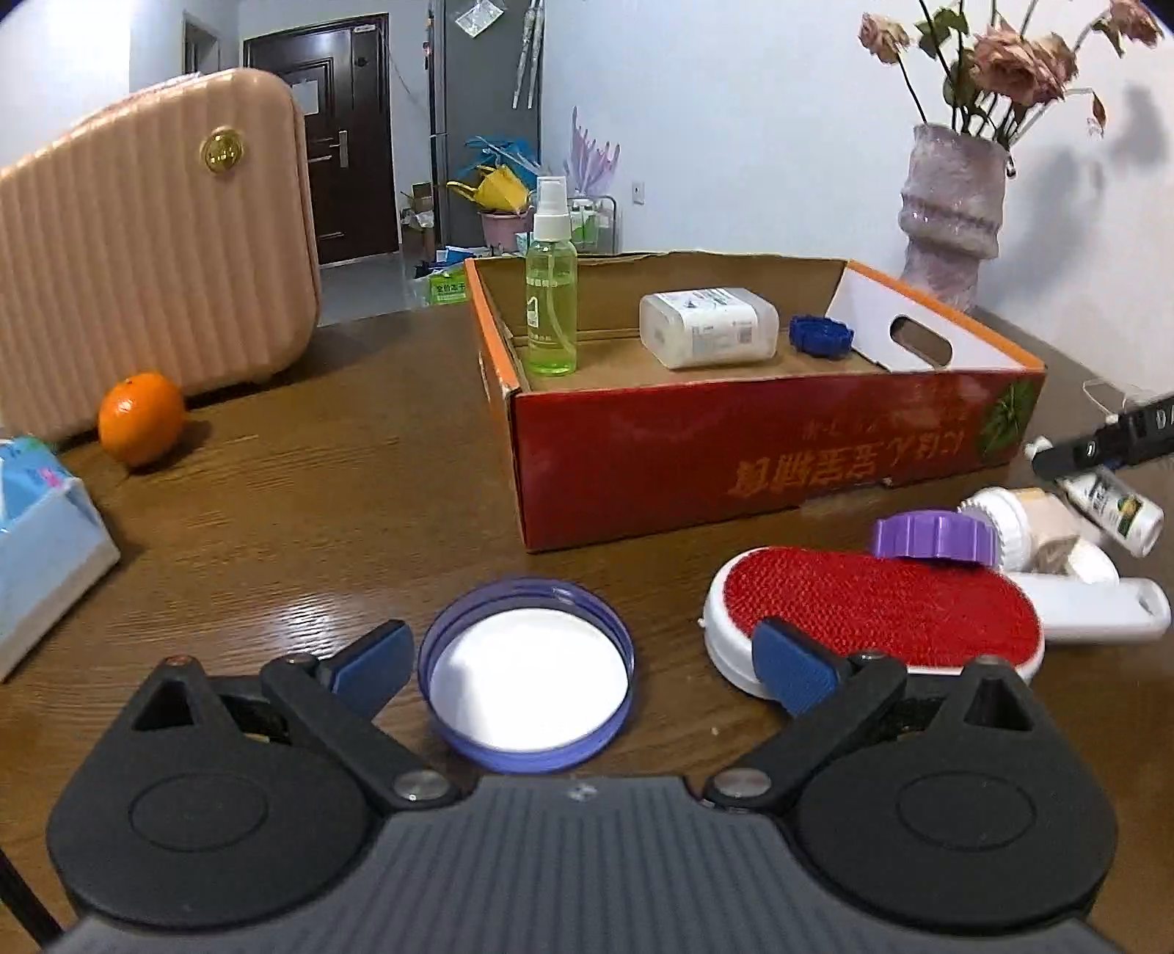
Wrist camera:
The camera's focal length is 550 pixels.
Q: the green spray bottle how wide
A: 32 millimeters
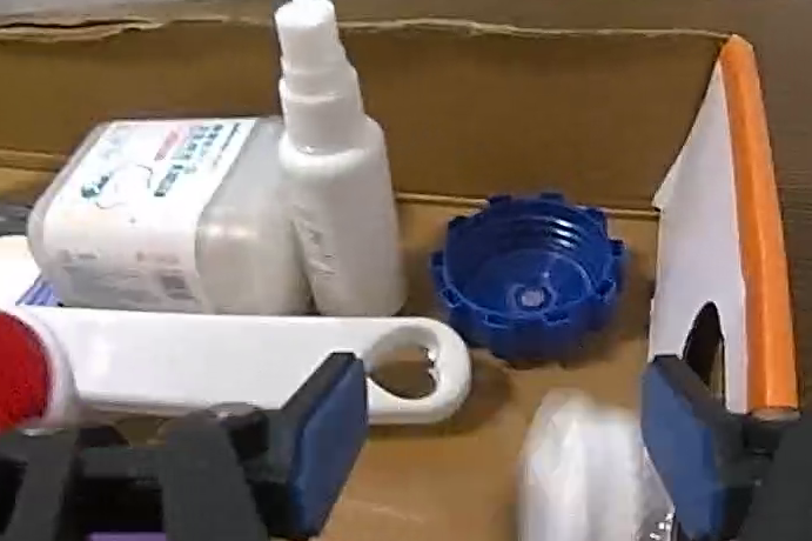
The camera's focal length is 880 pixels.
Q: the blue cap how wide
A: 52 millimeters
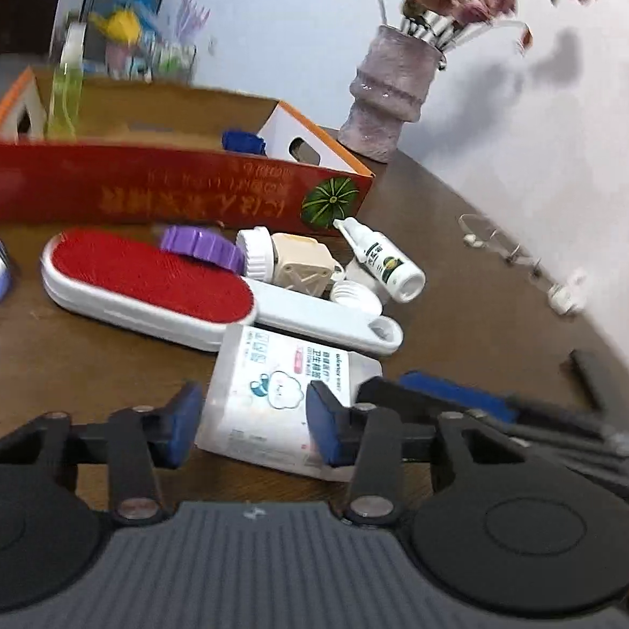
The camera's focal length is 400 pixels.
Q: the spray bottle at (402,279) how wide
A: 28 millimeters
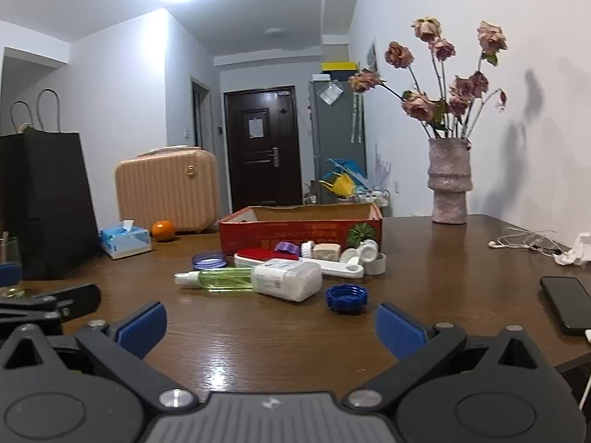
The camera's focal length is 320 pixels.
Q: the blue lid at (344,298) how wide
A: 52 millimeters
